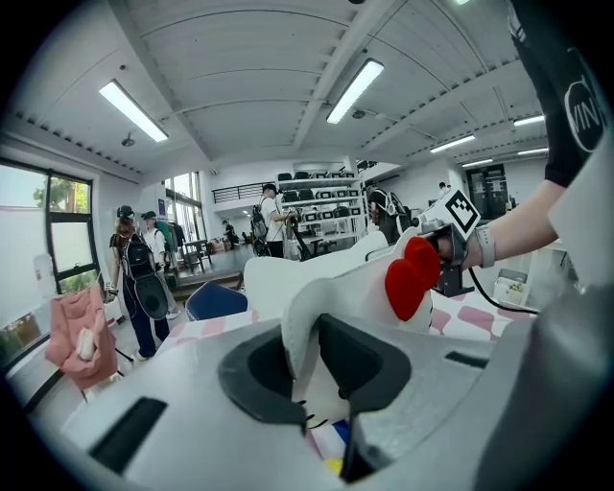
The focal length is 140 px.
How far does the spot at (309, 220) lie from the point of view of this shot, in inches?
121.7
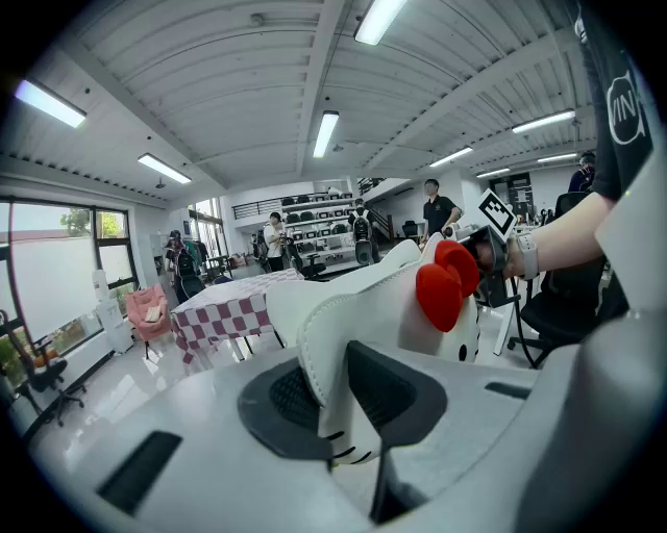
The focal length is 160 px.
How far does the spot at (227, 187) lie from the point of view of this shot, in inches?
135.0
